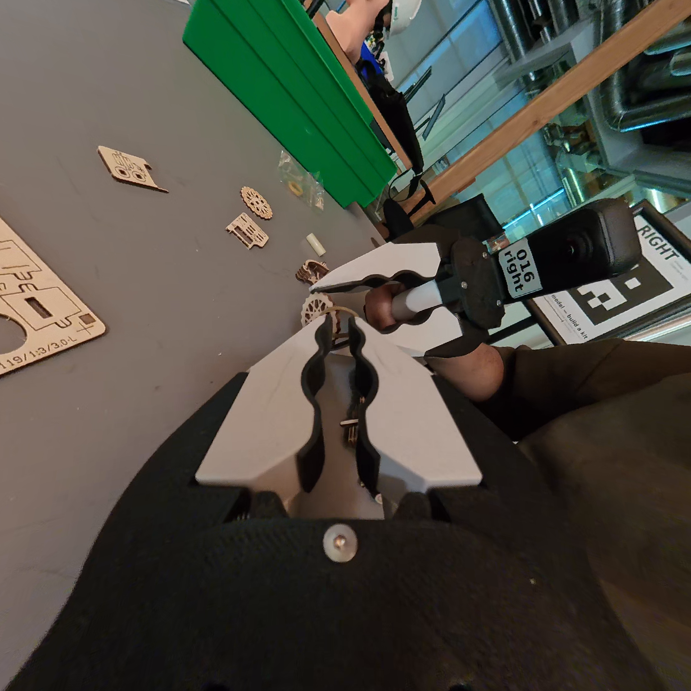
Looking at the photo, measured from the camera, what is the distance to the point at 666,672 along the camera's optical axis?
0.152 m

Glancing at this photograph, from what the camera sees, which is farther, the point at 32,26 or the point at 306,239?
the point at 306,239

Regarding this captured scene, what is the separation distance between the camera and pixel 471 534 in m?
0.051

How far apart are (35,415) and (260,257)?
0.176 metres

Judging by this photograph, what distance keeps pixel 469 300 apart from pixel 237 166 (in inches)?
9.78

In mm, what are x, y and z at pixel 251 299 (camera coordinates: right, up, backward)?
(-67, 33, -208)

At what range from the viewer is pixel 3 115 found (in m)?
0.135

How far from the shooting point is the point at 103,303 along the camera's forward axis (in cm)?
13.1

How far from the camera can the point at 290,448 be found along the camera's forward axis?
0.231 feet

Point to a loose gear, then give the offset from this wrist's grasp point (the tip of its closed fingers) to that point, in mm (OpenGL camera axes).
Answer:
(256, 202), offset (-83, 119, -117)

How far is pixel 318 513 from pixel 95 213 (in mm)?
200

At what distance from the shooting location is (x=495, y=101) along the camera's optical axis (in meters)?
4.985

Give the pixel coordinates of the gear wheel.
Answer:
[314,310]

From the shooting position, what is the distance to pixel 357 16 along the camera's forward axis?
120.5cm

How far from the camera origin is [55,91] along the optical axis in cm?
16.2

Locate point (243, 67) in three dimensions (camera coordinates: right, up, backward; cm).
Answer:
(-11.5, 31.4, -32.6)

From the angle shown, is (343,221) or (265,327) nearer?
(265,327)

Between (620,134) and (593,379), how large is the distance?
14.885 feet
